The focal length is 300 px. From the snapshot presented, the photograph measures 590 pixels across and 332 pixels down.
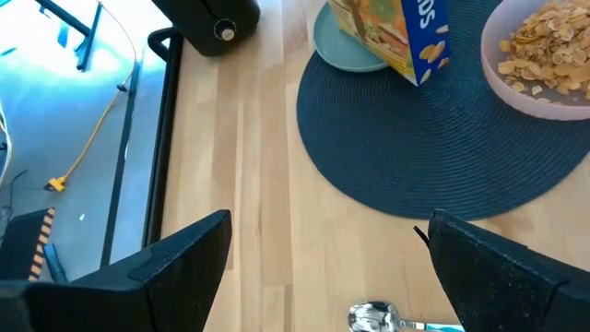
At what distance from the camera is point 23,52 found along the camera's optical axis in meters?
2.90

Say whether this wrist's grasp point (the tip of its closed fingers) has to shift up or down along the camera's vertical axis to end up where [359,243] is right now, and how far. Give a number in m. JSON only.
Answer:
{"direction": "down", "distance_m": 0.076}

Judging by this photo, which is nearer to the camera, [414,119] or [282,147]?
[414,119]

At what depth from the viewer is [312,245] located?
1.308ft

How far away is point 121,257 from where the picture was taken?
1629mm

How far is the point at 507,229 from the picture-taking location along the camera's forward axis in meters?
0.32

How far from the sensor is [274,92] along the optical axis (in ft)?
1.67

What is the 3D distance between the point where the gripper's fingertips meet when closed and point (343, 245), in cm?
29.0

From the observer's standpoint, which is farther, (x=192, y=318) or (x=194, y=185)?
(x=194, y=185)

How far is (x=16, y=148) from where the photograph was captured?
2395 mm

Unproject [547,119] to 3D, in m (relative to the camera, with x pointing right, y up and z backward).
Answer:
(0.285, 0.057, -0.338)

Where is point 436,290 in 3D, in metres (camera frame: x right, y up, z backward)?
(0.155, -0.136, -0.330)

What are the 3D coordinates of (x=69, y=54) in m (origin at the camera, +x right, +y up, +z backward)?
(-1.975, 0.988, -2.555)

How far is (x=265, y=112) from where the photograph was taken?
0.50 metres

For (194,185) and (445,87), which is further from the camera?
(194,185)

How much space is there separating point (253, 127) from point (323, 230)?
21.1 centimetres

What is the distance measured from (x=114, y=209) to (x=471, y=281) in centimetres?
205.0

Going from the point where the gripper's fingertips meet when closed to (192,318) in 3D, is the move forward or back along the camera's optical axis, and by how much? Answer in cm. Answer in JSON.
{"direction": "back", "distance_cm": 3.1}

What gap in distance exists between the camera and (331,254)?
0.39 m

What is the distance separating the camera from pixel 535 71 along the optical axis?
0.34m

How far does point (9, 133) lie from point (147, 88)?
59.52 inches

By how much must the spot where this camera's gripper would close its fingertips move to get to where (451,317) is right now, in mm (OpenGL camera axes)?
(155, -141, -208)

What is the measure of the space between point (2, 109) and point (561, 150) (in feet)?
12.63

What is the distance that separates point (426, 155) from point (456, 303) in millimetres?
316

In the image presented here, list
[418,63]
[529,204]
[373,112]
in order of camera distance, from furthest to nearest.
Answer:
[373,112] → [418,63] → [529,204]

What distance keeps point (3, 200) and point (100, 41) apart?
56.41 inches

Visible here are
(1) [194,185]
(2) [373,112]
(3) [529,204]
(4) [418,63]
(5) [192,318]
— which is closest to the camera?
(5) [192,318]
